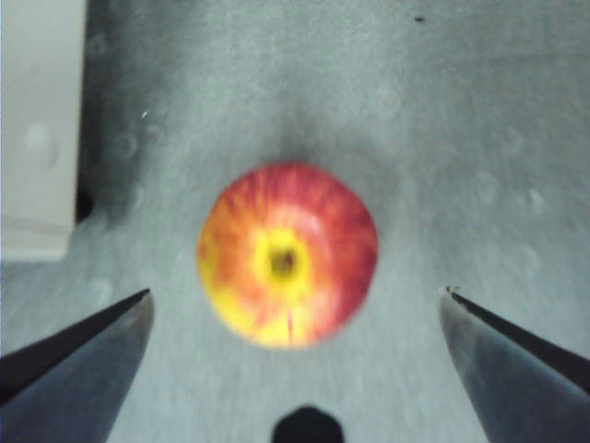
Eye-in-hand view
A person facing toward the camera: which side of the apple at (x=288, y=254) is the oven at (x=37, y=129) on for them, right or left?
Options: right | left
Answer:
right
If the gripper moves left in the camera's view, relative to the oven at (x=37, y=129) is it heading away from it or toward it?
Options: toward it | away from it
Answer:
toward it
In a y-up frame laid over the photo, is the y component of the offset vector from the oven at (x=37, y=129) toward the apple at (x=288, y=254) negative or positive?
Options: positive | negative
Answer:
negative
